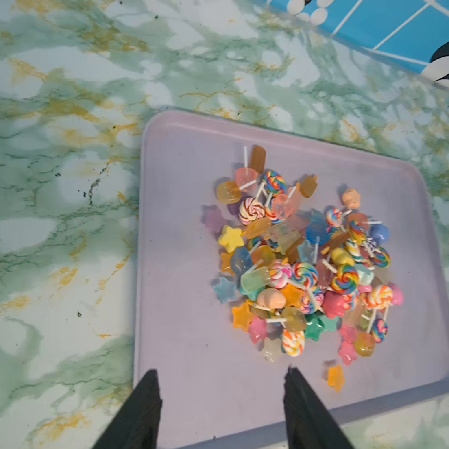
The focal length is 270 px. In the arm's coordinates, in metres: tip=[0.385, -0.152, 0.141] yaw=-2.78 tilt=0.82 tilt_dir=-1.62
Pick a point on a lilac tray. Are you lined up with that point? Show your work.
Lilac tray: at (222, 389)
Where the gripper would land if it went straight down: (149, 342)
Error right in the picture ≈ 0.062 m
Error up in the picture ≈ -0.036 m
Picture right, in the arm's axes = (cos(yaw), sin(yaw)) = (cos(-2.78), sin(-2.78)) = (-0.935, -0.354)
Picture up, in the arm's axes = (-sin(yaw), cos(yaw)) = (0.354, -0.935)
Move = error right * picture right + error up * picture up = 0.062 * (-0.935, -0.354) + (-0.036) * (0.354, -0.935) = (-0.071, 0.012) m
New position = tip + move = (0.385, -0.152) + (-0.071, 0.012) = (0.314, -0.140) m
Distance to move = sqrt((-0.071)^2 + 0.012^2) = 0.072 m
Lined up (within 0.02 m)? 0.072 >= 0.02, so no
